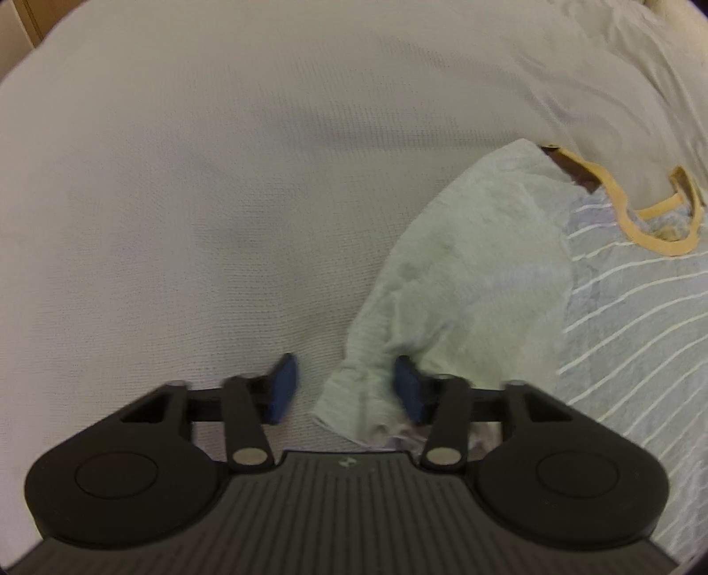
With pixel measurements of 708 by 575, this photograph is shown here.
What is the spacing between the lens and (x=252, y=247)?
7.32 inches

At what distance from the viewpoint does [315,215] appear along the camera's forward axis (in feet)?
0.637

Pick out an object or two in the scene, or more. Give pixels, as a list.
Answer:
- yellow-trimmed neckline [654, 225]

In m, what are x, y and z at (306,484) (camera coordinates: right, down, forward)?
(-0.009, 0.036, 0.053)

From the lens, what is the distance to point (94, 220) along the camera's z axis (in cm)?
17.8

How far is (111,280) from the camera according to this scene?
0.567 feet

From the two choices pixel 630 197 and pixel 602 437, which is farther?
pixel 630 197

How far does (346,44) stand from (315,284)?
0.782 ft

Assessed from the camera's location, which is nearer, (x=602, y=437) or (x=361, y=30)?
(x=602, y=437)

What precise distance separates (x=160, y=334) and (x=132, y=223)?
80mm

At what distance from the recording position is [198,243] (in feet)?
0.608

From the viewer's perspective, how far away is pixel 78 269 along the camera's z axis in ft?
0.554

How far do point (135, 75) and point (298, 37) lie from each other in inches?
6.54

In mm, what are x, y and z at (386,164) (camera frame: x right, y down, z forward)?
(22, -84, 210)

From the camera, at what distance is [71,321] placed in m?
0.161

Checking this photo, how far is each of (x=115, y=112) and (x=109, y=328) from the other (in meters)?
0.194

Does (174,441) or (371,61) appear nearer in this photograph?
(174,441)

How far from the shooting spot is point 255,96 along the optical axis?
0.217 meters
